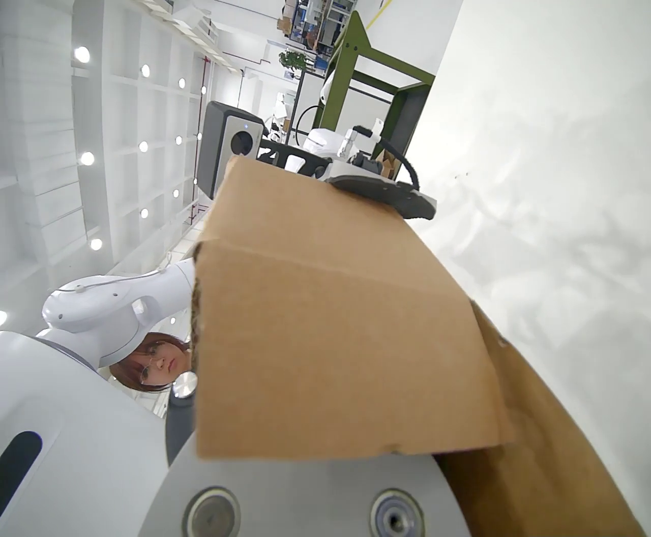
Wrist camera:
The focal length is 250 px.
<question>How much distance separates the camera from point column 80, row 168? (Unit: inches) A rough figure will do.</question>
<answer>Looks like 138 inches.</answer>
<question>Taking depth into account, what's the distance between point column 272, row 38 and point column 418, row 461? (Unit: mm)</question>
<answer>Close to 5976 millimeters.</answer>
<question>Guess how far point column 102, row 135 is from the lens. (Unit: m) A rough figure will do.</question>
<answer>Around 3.42 meters.</answer>
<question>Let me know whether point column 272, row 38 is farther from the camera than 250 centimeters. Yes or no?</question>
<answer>Yes.</answer>
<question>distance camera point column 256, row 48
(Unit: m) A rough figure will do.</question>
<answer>Around 4.99 meters.</answer>
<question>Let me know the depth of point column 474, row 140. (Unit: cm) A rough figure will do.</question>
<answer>Looks like 35 centimeters.</answer>
